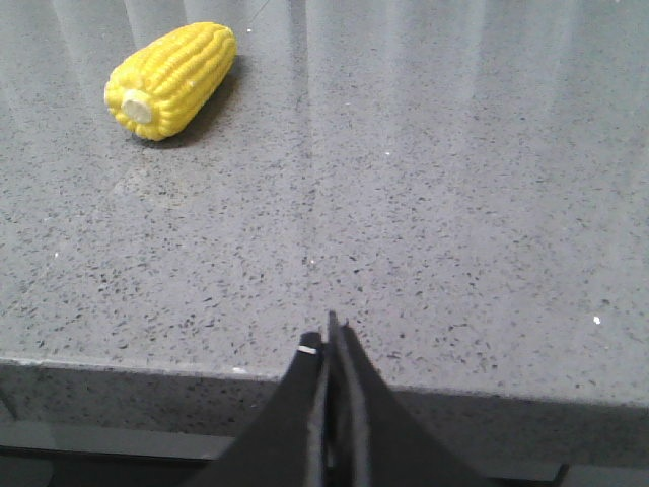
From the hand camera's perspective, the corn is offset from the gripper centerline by 49 mm up.
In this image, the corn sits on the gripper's left.
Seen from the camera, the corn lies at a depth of 289 mm.
